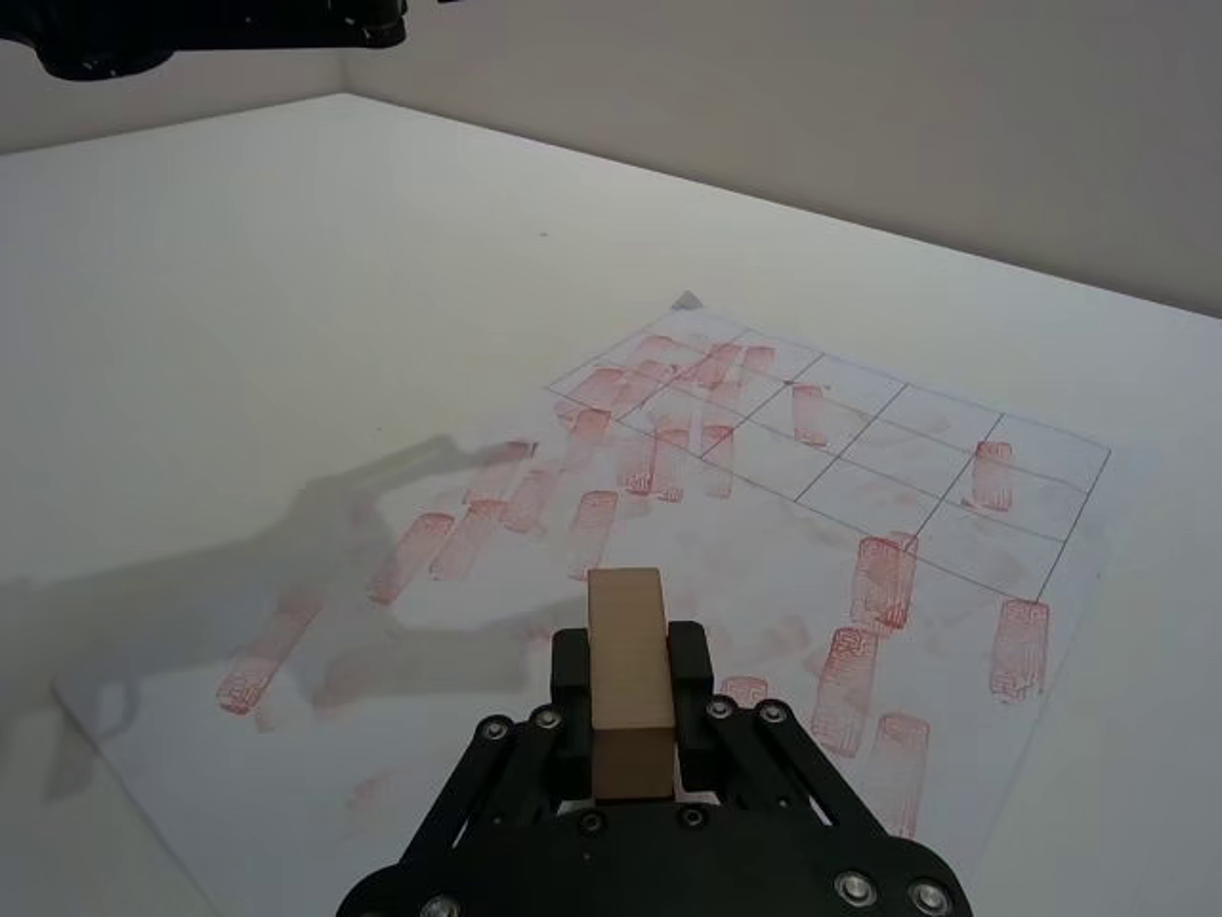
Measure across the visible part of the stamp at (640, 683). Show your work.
Actual size ≈ 1.7 cm
Endpoints: (590, 685), (671, 683)
Apparent size = √((671 - 590)² + (685 - 683)²) = 81 px
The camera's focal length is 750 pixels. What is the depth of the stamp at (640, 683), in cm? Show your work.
Depth = focal length × actual size / apparent size = 750 × 1.7 / 81 = 15.7 cm
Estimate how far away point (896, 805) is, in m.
0.176
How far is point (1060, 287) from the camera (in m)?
0.372
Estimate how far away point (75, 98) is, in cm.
60.7
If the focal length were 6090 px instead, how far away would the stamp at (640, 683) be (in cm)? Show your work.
Depth = focal length × actual size / apparent size = 6090 × 1.7 / 81 = 127.8 cm
